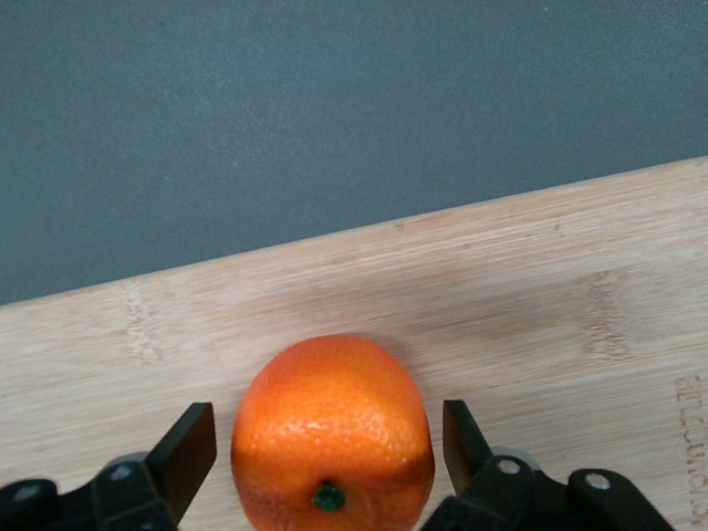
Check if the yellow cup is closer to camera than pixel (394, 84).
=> yellow cup not visible
What's the distance from my viewpoint to the small round bright orange?
=> 122 millimeters
